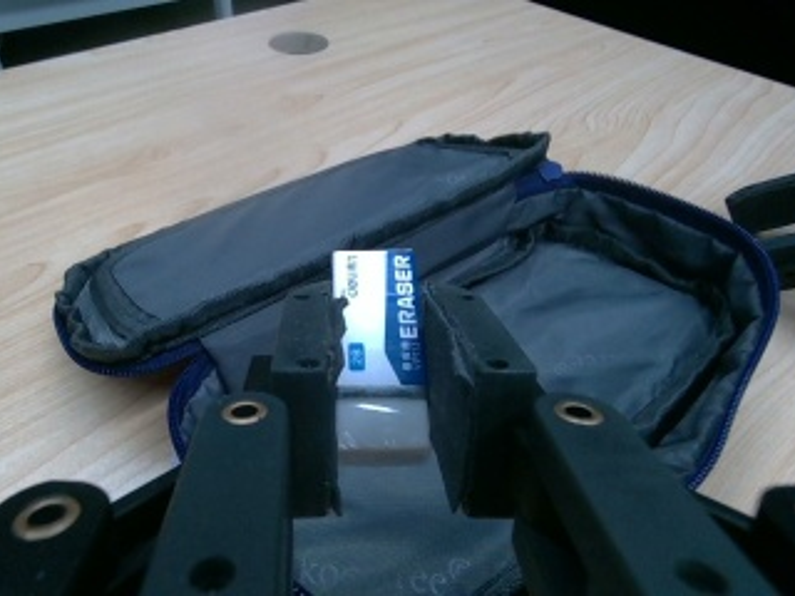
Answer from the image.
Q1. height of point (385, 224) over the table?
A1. 4.6 cm.

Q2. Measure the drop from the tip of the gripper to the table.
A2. 8.6 cm.

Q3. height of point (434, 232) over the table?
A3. 3.6 cm.

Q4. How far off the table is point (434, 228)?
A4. 3.7 cm.

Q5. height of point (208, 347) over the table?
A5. 3.6 cm.

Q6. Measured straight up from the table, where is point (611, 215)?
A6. 2.8 cm.

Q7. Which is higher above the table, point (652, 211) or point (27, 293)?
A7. Point (652, 211).

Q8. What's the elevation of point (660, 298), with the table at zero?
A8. 1.6 cm.

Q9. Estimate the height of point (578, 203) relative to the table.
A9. 2.8 cm.

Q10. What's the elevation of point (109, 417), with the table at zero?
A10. 0.0 cm.

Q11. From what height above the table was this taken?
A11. 17.2 cm.

